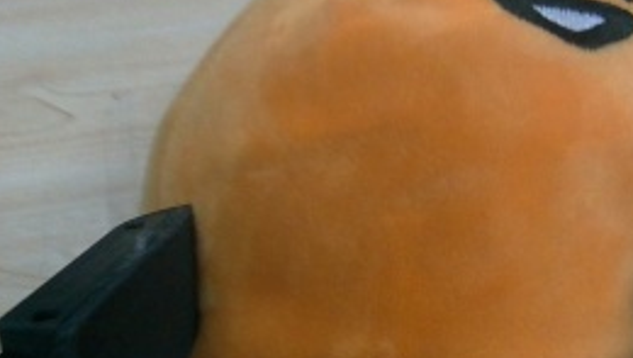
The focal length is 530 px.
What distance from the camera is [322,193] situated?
97 millimetres

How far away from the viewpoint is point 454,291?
8.7 cm

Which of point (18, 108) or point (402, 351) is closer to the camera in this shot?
point (402, 351)

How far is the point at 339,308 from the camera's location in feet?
0.30

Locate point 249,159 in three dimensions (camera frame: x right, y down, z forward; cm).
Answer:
(-1.3, -0.4, 10.6)

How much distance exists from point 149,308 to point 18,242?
0.12 meters

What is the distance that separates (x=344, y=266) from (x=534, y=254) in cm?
3.3

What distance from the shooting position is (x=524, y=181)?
0.302 ft

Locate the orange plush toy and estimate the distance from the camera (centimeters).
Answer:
(446, 244), 8.9 centimeters

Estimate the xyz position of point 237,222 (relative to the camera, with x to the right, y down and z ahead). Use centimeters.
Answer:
(-1.5, 0.8, 10.2)

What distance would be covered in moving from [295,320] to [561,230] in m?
0.05

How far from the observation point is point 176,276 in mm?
94

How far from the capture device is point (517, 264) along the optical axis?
0.286 feet

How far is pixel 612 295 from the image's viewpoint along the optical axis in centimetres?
8.8

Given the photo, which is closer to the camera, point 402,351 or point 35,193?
point 402,351

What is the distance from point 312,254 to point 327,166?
1.7 cm

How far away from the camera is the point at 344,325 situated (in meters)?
0.09
